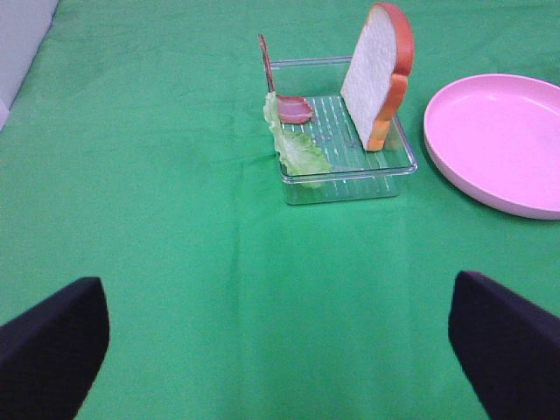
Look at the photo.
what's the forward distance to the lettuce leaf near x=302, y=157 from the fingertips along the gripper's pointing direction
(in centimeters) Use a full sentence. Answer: The approach-axis offset between the TCP and the lettuce leaf near x=302, y=157 is 35.7 centimeters.
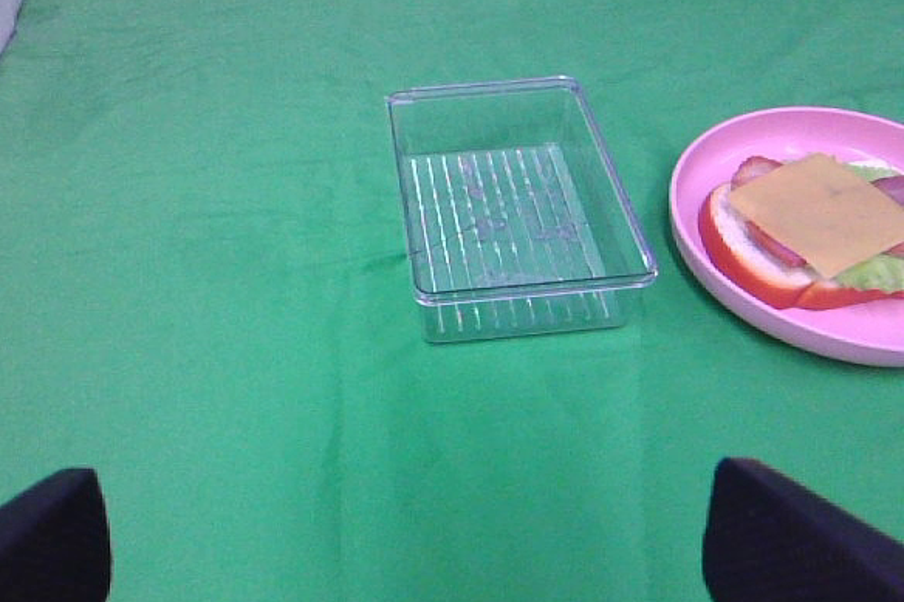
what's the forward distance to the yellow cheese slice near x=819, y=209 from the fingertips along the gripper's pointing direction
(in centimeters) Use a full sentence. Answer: The approach-axis offset between the TCP and the yellow cheese slice near x=819, y=209 is 35.5 centimeters.
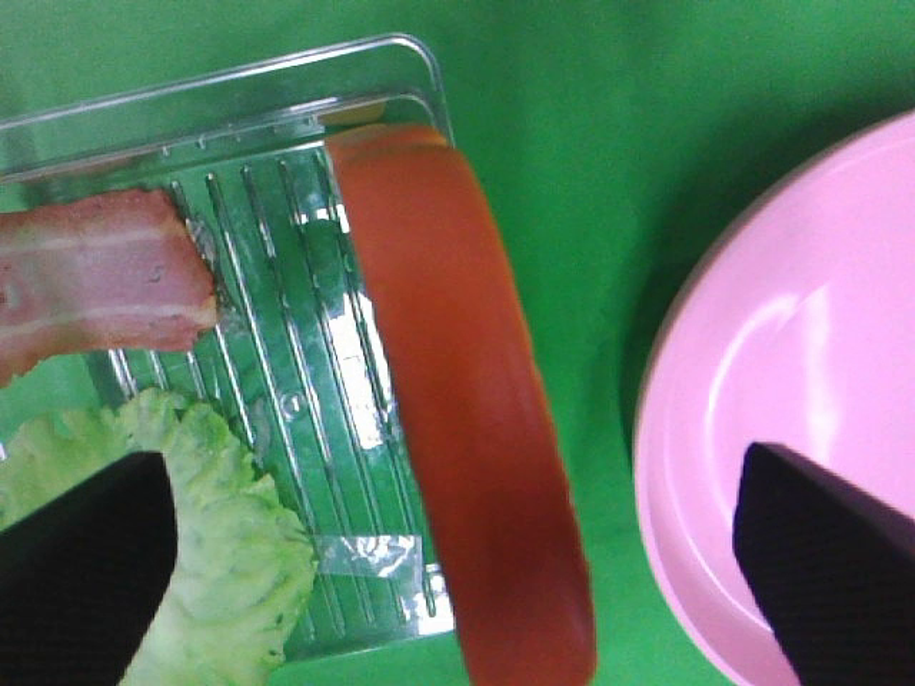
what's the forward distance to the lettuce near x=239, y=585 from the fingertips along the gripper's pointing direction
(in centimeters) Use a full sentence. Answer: The approach-axis offset between the TCP and the lettuce near x=239, y=585 is 8.5 centimeters.
